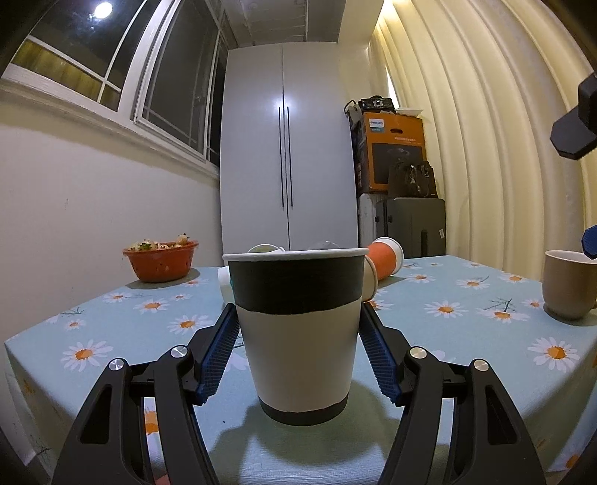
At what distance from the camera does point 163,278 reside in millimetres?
411

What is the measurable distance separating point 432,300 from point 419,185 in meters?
1.079

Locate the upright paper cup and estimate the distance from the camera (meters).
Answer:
(299, 328), 0.086 meters

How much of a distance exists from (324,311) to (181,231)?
123.8 centimetres

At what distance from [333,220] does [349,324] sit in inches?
61.82

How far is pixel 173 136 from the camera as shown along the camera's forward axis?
1028mm

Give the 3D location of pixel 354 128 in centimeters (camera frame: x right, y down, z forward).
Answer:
(40.0, -88.3, 149.1)

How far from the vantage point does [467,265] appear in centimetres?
42.2

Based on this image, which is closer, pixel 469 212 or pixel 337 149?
pixel 469 212

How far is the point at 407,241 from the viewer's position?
1134 mm

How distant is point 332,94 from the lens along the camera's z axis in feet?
4.938

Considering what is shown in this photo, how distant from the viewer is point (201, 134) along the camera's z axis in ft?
4.462

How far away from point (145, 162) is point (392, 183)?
50.52 inches

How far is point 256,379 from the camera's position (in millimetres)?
103

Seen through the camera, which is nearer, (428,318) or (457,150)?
(428,318)

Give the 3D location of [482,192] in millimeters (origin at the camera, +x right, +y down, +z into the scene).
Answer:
(857, -267, 804)

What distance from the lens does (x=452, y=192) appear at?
1.031m

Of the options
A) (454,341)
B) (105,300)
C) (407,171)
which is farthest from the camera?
(407,171)
